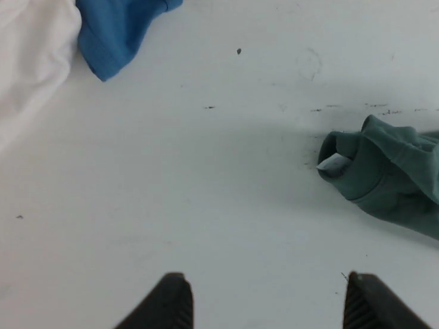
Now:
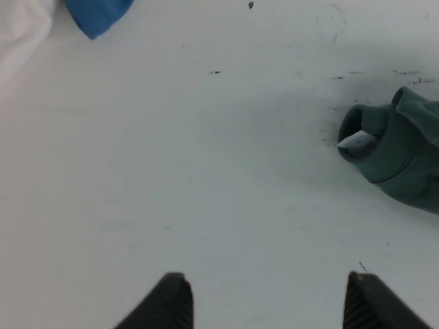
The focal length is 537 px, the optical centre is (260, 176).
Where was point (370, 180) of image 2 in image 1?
[347, 198]
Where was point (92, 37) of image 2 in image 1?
[103, 80]
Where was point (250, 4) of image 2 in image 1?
[238, 50]
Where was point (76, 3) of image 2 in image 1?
[90, 51]
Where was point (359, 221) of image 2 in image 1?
[339, 236]
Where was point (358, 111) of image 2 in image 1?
[333, 137]
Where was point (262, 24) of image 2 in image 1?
[249, 66]
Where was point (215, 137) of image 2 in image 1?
[210, 163]
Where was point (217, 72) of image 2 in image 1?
[210, 107]
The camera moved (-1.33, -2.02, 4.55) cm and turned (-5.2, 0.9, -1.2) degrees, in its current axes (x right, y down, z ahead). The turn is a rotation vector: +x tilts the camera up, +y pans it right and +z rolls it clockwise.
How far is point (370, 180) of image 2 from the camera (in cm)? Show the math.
In image 1: (347, 198)
Lens distortion: small
Without the rotation = (347, 198) rotated by (5.2, -0.9, 1.2) degrees = (338, 151)
Parallax in x = 338 − 370 = -32 px
Pixels from centre = 338 − 260 = 78 px
Depth = (focal length × move right − pixels from centre × move ahead) ÷ parallax = (537 × (-1.33) − 78 × 4.55) ÷ (-32) = (-714.21 − 354.9) ÷ (-32) = -1069.11 ÷ (-32) = 33.4 cm
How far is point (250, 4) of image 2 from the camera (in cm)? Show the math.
In image 1: (238, 50)
Lens distortion: small
Without the rotation = (238, 50) rotated by (5.2, -0.9, 1.2) degrees = (232, -3)
Parallax in x = 232 − 250 = -18 px
Pixels from centre = 232 − 260 = -28 px
Depth = (focal length × move right − pixels from centre × move ahead) ÷ parallax = (537 × (-1.33) − (-28) × 4.55) ÷ (-18) = (-714.21 − (-127.4)) ÷ (-18) = -586.81 ÷ (-18) = 32.6 cm
